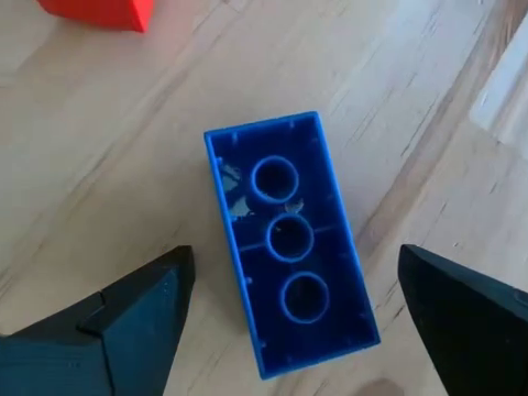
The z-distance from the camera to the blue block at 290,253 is nine centimetres.
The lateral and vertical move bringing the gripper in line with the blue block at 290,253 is zero centimetres left and one centimetre up.
